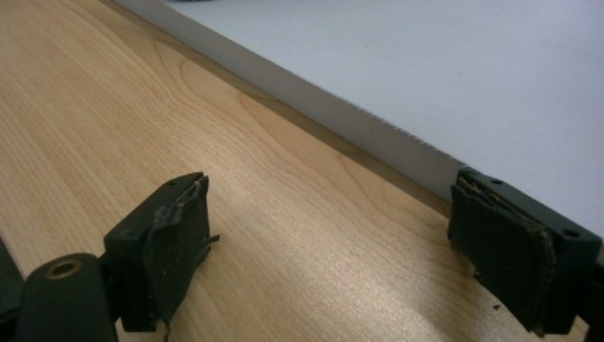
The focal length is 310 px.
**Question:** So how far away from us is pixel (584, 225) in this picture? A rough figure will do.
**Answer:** Pixel (584, 225) sits about 8 centimeters away.

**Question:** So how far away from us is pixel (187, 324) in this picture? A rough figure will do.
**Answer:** Pixel (187, 324) sits about 9 centimeters away.

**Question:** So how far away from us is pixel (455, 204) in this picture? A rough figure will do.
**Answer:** Pixel (455, 204) sits about 8 centimeters away.

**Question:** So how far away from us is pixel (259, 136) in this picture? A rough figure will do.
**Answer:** Pixel (259, 136) sits about 13 centimeters away.

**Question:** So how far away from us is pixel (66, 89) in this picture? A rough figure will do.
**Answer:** Pixel (66, 89) sits about 15 centimeters away.

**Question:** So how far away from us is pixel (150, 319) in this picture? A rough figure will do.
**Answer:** Pixel (150, 319) sits about 6 centimeters away.

